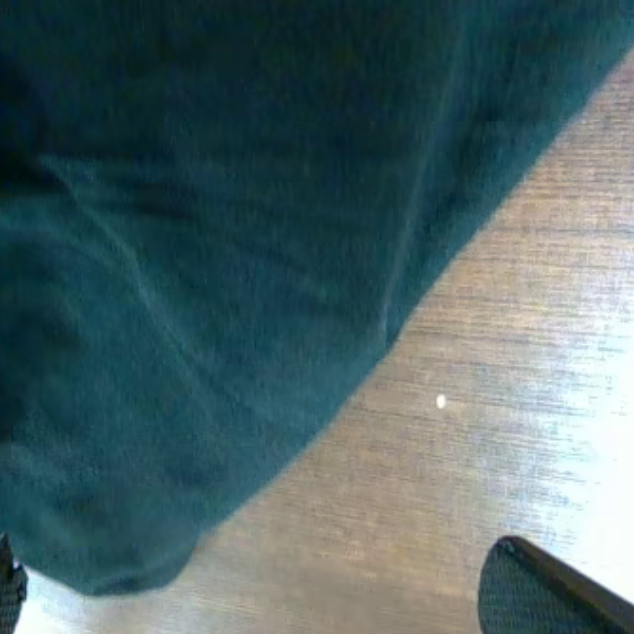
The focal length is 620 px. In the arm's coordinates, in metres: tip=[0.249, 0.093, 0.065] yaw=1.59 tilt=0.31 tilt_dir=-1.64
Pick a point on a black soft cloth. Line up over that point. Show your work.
Black soft cloth: pixel (122, 207)
Going straight down, the gripper lands at: (326, 392)
Error right in the image: about -0.052 m
Error up in the image: about 0.040 m
Image right, in the arm's axes = (cos(yaw), sin(yaw)) = (cos(1.59), sin(1.59)) = (-0.019, 1.000)
Image up, in the arm's axes = (-sin(yaw), cos(yaw)) = (-1.000, -0.019)
Move = error right * image right + error up * image up = -0.052 * (-0.019, 1.000) + 0.040 * (-1.000, -0.019) = (-0.039, -0.053) m
New position = tip + move = (0.249, 0.093) + (-0.039, -0.053) = (0.210, 0.040) m
Length of the move = sqrt((-0.039)^2 + (-0.053)^2) = 0.066 m
Lined up before moving (within 0.02 m)? 0.066 >= 0.02, so no
